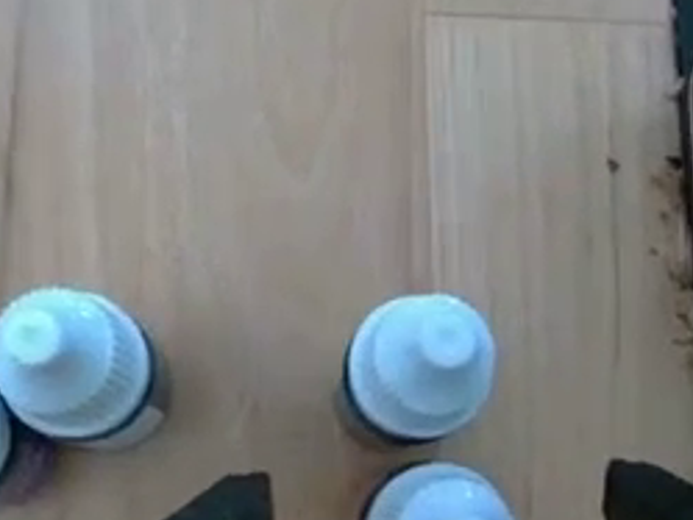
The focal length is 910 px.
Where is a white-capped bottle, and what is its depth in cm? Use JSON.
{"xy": [79, 374], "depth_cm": 9.8}
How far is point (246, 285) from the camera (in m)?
0.143
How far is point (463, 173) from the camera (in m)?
0.149
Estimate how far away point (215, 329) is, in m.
0.141
